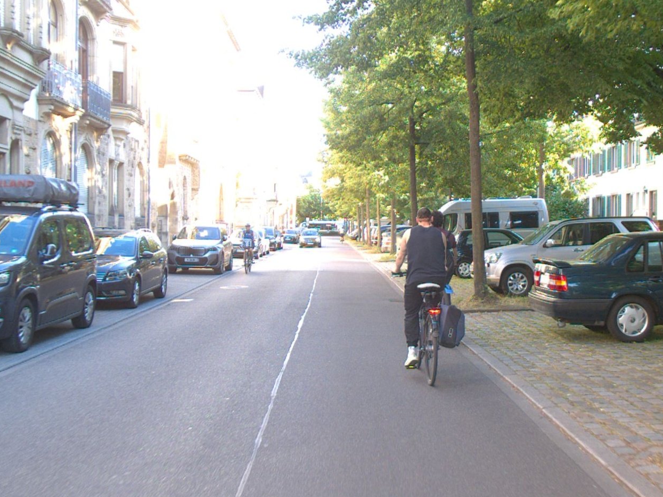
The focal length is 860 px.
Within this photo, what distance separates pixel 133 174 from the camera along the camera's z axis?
33142mm

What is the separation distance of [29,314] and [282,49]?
9320 mm

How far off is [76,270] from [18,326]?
7.32 ft

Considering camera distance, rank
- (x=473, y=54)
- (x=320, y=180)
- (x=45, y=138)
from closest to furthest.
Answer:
(x=473, y=54), (x=45, y=138), (x=320, y=180)

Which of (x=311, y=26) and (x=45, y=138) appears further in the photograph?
(x=45, y=138)

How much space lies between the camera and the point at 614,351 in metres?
10.6

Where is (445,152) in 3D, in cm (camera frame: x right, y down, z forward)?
(385, -306, 2877)

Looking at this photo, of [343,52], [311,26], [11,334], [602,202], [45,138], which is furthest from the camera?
[602,202]

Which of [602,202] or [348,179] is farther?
[348,179]

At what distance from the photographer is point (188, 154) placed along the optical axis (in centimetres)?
4306

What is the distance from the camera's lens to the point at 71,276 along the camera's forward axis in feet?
40.9

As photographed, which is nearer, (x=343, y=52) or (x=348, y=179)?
(x=343, y=52)

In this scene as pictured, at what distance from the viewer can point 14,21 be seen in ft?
64.4

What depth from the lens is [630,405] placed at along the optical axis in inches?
300

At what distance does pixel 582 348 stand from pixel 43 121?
16571 millimetres

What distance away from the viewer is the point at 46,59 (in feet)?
69.6

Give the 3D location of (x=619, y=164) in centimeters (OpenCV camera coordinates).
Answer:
(1643, -458, 4845)

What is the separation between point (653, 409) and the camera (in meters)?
7.38

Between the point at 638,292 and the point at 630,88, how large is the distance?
12158 millimetres

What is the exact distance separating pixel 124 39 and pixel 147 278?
14464 mm

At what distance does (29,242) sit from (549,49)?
10.2 metres

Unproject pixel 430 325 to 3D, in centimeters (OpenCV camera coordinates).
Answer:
(101, 75, 875)

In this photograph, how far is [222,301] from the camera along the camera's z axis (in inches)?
749
